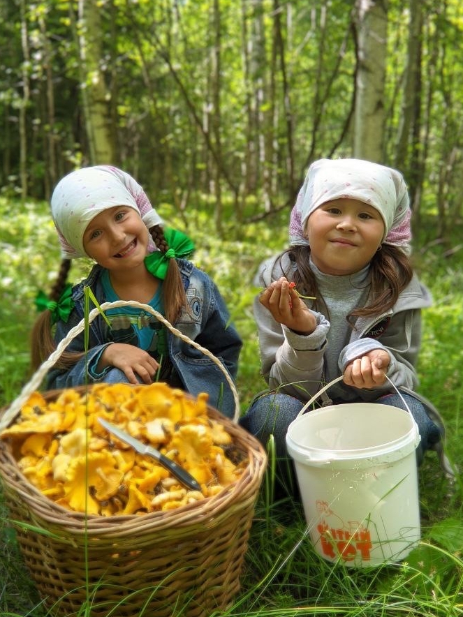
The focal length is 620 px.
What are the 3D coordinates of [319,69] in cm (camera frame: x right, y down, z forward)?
(71, -193, 499)

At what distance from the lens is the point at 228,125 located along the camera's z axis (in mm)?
14984

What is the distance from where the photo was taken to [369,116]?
13.7 feet

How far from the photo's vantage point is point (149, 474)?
149 cm

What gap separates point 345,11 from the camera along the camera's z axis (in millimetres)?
8609

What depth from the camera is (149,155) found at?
46.4 ft

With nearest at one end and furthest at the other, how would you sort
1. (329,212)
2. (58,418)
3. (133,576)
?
(133,576), (58,418), (329,212)

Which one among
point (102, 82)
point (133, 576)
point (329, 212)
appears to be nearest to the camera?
point (133, 576)

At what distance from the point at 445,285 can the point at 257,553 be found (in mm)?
3506

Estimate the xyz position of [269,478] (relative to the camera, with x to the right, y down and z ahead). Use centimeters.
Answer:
(11, 52, 190)

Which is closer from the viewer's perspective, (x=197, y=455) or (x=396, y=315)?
(x=197, y=455)

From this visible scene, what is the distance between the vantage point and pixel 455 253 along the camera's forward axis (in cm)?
632

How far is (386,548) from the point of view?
1643mm

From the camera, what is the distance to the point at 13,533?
1908 mm

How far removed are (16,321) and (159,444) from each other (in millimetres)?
2616

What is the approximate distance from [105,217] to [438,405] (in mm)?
1810

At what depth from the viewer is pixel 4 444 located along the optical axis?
1.61 metres

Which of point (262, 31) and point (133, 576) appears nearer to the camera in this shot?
point (133, 576)

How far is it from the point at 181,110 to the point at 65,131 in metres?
3.94

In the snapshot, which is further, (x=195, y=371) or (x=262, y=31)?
(x=262, y=31)

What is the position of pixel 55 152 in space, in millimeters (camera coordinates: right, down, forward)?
(-4056, -3596, 14148)

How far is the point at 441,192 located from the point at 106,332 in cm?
516

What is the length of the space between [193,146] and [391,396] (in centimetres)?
804
